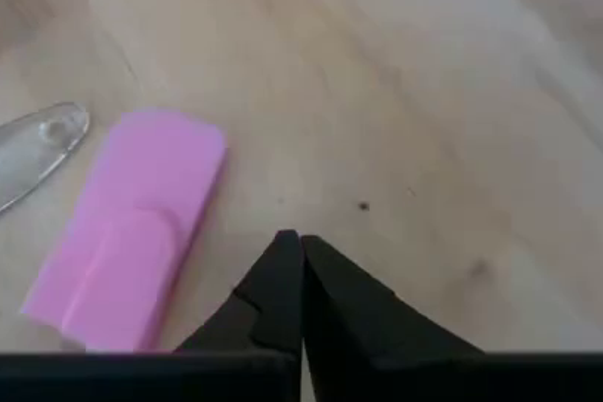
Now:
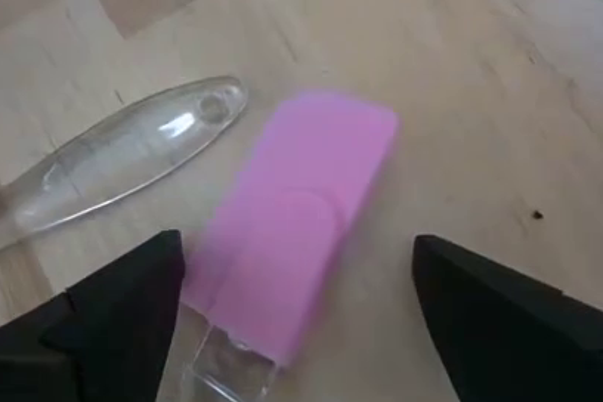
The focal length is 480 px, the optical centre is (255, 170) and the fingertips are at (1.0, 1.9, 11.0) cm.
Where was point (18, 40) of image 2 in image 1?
out of view
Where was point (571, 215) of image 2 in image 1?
[397, 203]
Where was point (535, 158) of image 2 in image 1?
[362, 152]
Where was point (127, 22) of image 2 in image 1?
out of view
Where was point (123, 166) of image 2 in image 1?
out of view
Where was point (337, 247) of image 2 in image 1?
[179, 258]
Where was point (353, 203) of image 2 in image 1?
[192, 214]
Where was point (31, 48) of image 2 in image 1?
out of view
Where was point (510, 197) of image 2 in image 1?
[339, 190]
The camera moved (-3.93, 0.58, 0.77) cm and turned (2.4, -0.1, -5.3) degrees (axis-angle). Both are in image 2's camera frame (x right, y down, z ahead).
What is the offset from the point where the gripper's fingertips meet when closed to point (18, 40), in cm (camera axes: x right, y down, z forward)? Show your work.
Same point in image 1: out of view, so can't triangulate
Estimated depth ≈ 11.9 cm
Right of the camera = (x − centre x) × depth ÷ focal length = (18 − 255) × 11.9 ÷ 480 = -5.9 cm
Down from the camera = (y − centre y) × depth ÷ focal length = (40 − 170) × 11.9 ÷ 480 = -3.2 cm
Offset = (right, down, depth) − fingertips = (-5.9, -3.2, 11.9) − (1.0, 1.9, 11.0) = (-6.9, -5.1, 0.9) cm
Between the fingers? no
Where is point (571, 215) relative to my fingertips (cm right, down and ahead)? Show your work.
Same point in image 1: (397, 203)
Lens distortion: small
Without the rotation = (397, 203) rotated by (-2.4, 0.1, 5.3) degrees = (394, 236)
Shift in x = 394 − 571 = -177 px
Pixels from centre = 394 − 255 = 139 px
Depth = (focal length × move right − pixels from centre × move ahead) ÷ shift = (480 × (-3.93) − 139 × 0.77) ÷ (-177) = (-1886.4 − 107.03) ÷ (-177) = -1993.43 ÷ (-177) = 11.3 cm
Right of the camera = (x − centre x) × depth ÷ focal length = (571 − 255) × 11.3 ÷ 480 = 7.4 cm
Down from the camera = (y − centre y) × depth ÷ focal length = (215 − 170) × 11.3 ÷ 480 = 1.1 cm
Offset = (right, down, depth) − fingertips = (7.4, 1.1, 11.3) − (1.0, 1.9, 11.0) = (6.4, -0.8, 0.3) cm
Between the fingers? no
